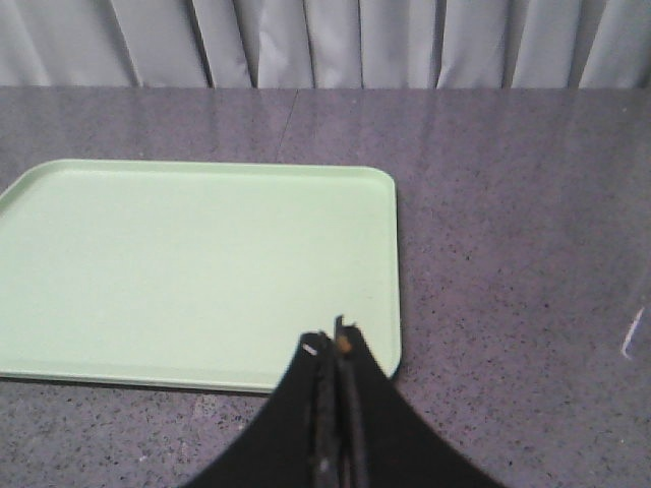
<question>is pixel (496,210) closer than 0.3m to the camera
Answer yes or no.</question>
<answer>no</answer>
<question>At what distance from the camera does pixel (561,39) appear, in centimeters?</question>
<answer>64.5cm</answer>
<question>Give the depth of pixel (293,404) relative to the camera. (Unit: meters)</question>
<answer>0.082m</answer>
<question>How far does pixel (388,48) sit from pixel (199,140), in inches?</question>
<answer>11.0in</answer>
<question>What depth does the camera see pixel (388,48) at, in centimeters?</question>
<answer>66.9cm</answer>
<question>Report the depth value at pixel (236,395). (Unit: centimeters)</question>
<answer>31.8cm</answer>
